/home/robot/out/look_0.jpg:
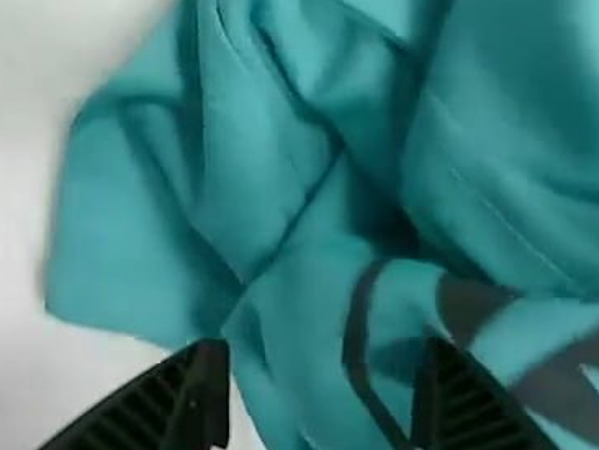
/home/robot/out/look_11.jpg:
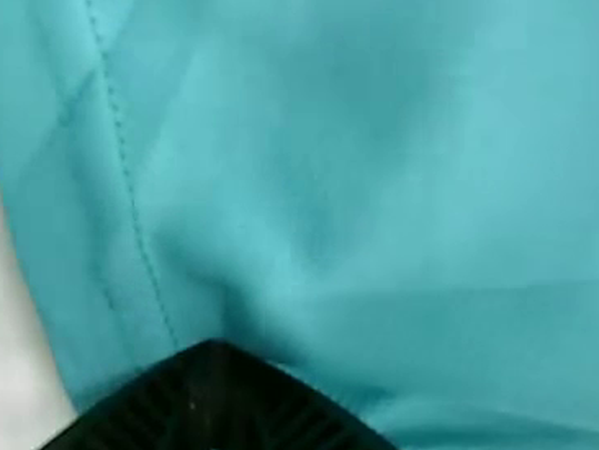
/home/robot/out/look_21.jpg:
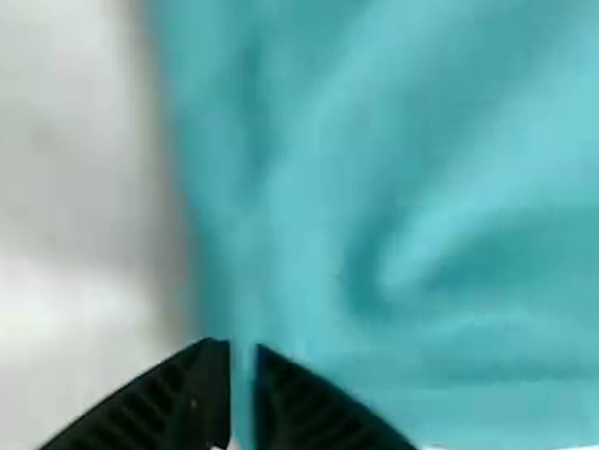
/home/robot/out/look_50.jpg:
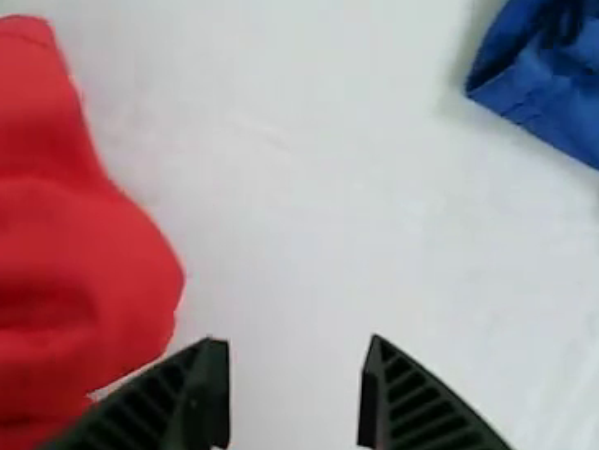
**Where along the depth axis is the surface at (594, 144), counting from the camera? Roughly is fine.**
around 9 inches

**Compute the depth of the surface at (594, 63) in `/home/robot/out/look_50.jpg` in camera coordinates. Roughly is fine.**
around 9 inches

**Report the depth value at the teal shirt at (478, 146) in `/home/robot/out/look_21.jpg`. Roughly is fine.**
around 5 inches

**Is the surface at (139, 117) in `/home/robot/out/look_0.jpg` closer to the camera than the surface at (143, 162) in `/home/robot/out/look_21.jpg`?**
no

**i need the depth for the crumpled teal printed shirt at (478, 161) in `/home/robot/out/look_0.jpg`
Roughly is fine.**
around 6 inches

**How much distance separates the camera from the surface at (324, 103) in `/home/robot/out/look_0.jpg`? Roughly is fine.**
around 6 inches

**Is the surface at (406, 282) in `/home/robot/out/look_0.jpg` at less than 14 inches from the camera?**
yes

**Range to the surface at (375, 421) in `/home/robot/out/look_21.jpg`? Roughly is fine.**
around 4 inches

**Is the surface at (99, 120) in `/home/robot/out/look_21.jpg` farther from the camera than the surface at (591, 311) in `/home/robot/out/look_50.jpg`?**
no

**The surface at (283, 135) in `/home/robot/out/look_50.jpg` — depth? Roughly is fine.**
around 10 inches

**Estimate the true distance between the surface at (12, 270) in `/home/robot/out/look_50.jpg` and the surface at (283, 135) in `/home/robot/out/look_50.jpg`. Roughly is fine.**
around 4 inches

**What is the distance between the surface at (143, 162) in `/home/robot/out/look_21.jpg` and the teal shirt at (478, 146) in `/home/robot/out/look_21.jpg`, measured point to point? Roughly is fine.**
around 2 inches

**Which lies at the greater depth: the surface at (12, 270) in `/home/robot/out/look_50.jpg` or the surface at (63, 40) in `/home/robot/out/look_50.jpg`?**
the surface at (63, 40) in `/home/robot/out/look_50.jpg`

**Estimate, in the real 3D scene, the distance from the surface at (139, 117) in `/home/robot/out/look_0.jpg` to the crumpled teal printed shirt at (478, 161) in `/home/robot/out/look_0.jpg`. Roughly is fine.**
around 3 inches

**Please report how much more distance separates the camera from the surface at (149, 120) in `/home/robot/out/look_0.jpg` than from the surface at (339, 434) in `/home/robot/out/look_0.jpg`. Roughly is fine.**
around 1 inch

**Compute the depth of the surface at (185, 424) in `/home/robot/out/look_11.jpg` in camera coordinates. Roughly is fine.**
around 4 inches

